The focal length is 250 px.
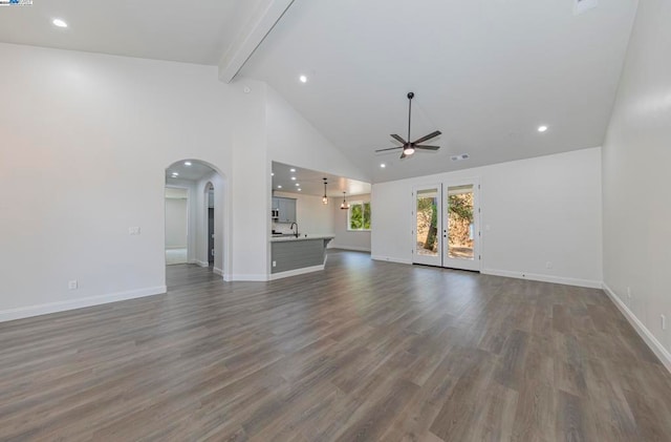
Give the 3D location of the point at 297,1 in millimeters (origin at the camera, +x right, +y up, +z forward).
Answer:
(-551, 3156, 3529)

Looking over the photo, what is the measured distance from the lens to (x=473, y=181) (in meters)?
6.62

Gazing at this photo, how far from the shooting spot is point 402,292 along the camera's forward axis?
4641 millimetres

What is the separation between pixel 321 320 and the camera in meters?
3.30

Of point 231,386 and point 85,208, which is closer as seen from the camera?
point 231,386

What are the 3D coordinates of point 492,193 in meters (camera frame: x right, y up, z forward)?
(4.04, 0.70, 6.32)

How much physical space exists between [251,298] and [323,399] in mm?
2743

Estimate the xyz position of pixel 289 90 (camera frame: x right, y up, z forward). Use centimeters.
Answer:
(-102, 292, 551)

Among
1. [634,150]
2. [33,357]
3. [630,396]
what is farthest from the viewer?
[634,150]

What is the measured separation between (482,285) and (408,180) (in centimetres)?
395

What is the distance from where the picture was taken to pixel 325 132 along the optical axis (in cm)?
662

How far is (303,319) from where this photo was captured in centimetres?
333

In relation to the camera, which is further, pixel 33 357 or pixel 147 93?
pixel 147 93

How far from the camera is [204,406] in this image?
1749 mm

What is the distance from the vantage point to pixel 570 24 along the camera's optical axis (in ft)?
10.2

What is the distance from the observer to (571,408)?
1.75 metres

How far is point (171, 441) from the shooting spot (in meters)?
1.46

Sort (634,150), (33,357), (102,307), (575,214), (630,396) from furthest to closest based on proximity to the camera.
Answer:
1. (575,214)
2. (102,307)
3. (634,150)
4. (33,357)
5. (630,396)

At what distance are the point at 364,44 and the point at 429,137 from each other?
185 cm

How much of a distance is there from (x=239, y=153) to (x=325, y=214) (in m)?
7.30

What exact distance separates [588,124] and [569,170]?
44.2 inches

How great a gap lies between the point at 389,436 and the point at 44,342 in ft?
12.1
